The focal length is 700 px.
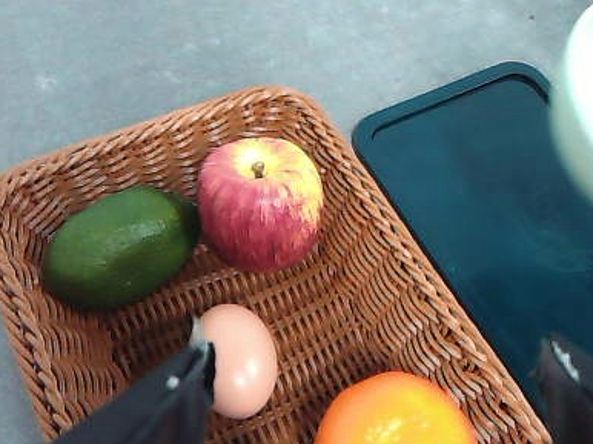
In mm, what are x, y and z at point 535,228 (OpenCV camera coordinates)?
(159, 4, 451)

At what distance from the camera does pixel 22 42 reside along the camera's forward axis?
0.542m

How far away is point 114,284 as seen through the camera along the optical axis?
38.0cm

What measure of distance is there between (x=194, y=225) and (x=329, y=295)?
8.9cm

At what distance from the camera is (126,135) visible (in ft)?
1.361

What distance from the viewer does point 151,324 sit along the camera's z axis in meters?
0.411

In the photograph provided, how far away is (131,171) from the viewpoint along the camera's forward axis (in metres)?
0.428

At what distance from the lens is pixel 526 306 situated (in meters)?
0.421

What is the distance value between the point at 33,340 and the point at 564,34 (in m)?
0.452

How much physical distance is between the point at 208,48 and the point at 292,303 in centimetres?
22.8

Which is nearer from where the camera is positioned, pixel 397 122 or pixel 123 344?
pixel 123 344

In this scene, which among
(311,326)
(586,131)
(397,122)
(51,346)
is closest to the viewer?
(586,131)

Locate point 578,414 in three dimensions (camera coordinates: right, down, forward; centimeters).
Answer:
(4.2, 2.9, 10.2)

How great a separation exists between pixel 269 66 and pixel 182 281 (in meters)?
0.193

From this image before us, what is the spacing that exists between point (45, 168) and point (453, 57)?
1.021 ft

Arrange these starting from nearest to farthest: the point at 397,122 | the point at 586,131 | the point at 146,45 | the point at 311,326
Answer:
1. the point at 586,131
2. the point at 311,326
3. the point at 397,122
4. the point at 146,45

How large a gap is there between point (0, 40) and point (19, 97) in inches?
2.40

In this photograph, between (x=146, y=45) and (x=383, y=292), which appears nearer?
(x=383, y=292)

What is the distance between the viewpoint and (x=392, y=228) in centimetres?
38.4

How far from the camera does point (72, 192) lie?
0.419 metres

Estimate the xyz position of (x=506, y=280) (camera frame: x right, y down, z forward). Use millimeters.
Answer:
(132, 37, 431)

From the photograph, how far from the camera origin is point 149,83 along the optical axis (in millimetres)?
521

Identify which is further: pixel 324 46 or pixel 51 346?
pixel 324 46
